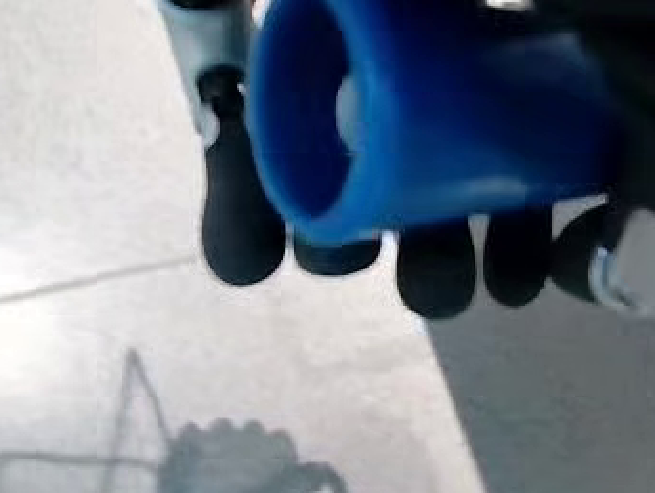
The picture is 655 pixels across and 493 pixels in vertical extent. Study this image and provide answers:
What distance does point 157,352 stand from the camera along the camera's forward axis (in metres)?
0.435

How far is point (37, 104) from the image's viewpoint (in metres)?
0.482

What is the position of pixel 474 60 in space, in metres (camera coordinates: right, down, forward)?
(0.020, -0.025, 0.084)

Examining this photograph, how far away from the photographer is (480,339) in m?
0.522

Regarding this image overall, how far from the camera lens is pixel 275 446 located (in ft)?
1.415

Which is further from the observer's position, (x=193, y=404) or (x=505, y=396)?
(x=505, y=396)

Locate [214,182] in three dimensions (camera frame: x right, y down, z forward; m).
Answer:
(-0.021, -0.012, 0.124)

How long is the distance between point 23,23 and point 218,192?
0.451m

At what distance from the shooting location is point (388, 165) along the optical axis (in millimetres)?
81

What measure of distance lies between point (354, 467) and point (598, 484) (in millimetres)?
241

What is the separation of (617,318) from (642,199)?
0.575 metres

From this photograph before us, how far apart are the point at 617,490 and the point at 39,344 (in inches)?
19.27

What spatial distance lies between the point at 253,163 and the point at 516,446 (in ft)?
1.475

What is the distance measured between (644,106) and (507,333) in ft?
1.617

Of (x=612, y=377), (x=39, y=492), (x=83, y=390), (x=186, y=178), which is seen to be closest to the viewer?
(x=39, y=492)

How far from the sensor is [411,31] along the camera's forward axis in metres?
0.086

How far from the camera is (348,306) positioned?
0.494m

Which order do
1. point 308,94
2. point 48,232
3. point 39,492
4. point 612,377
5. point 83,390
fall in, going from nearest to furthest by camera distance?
point 308,94 < point 39,492 < point 83,390 < point 48,232 < point 612,377

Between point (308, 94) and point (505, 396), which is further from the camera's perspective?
point (505, 396)

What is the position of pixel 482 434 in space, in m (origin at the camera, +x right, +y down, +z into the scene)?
(0.132, 0.160, 0.484)

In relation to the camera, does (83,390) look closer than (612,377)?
Yes

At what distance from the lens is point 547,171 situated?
8.7 centimetres

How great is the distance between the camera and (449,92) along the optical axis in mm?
82
